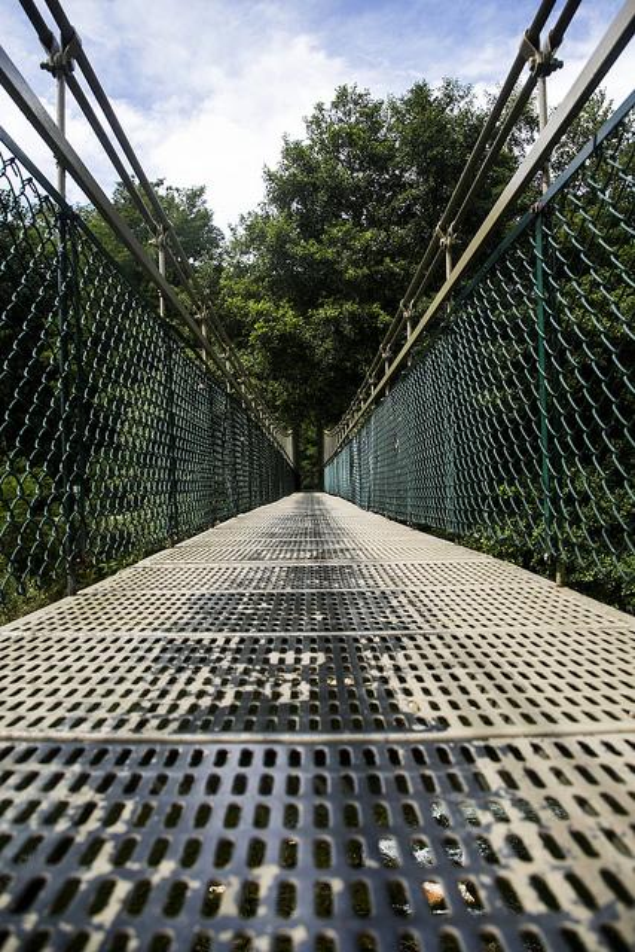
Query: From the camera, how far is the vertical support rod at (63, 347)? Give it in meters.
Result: 1.84 m.
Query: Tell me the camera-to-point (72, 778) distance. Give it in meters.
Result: 1.29 m.
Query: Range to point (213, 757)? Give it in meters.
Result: 1.32 m.
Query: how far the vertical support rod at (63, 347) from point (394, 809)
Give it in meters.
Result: 1.40 m.
